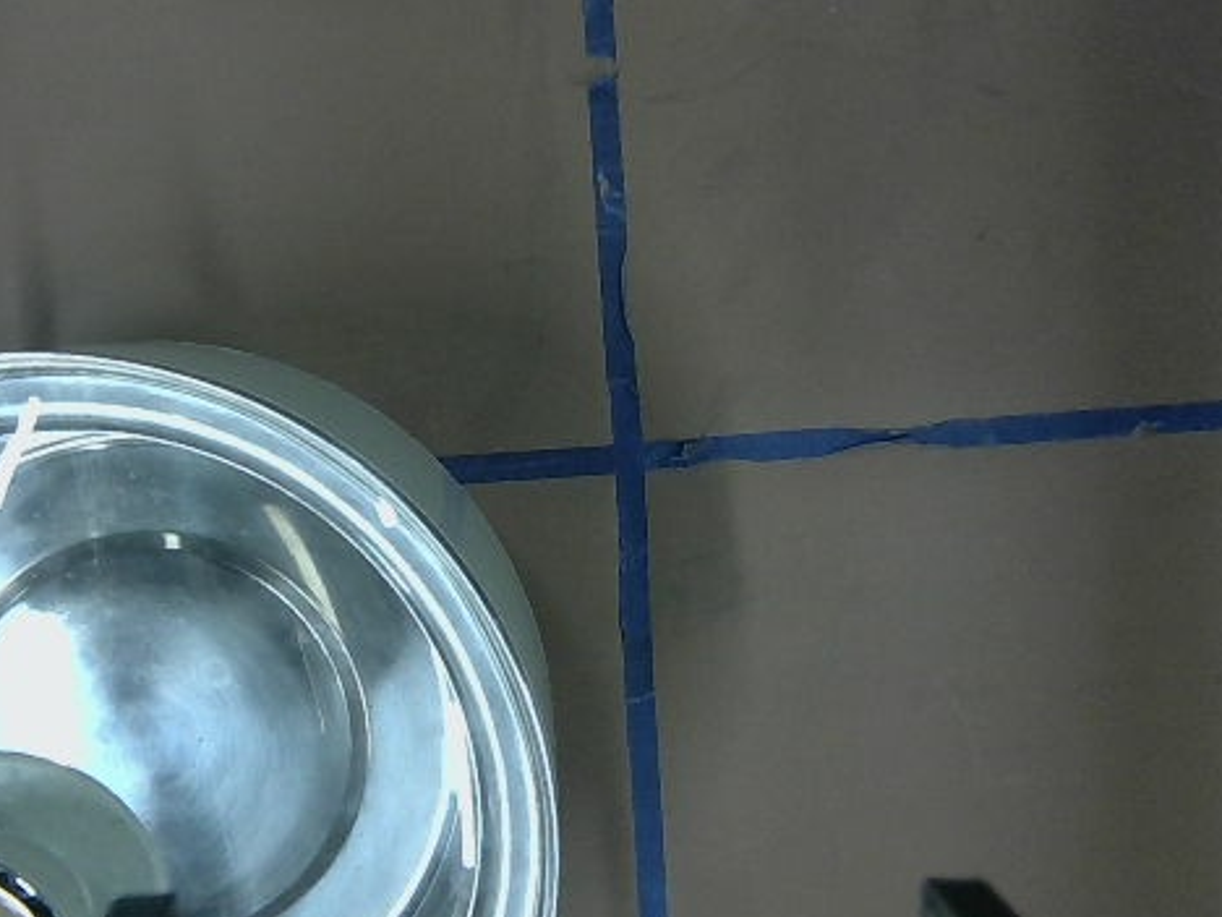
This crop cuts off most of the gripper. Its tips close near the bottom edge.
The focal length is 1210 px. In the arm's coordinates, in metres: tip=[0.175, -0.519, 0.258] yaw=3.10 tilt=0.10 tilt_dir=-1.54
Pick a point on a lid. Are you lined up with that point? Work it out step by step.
Lid: pixel (108, 568)
Going straight down, the gripper lands at: (509, 716)
Gap right in the picture ~ -0.119 m
Gap up in the picture ~ 0.029 m
Picture right, in the arm's axes = (cos(yaw), sin(yaw)) = (cos(3.10), sin(3.10)) = (-0.999, 0.042)
Picture up, in the arm's axes = (-sin(yaw), cos(yaw)) = (-0.042, -0.999)
Move = gap right * picture right + gap up * picture up = -0.119 * (-0.999, 0.042) + 0.029 * (-0.042, -0.999) = (0.118, -0.034) m
Goal = tip + move = (0.175, -0.519) + (0.118, -0.034) = (0.293, -0.553) m
Length of the move = sqrt(0.118**2 + (-0.034)**2) = 0.123 m
Lined up (within 0.02 m)? 0.123 >= 0.02, so no
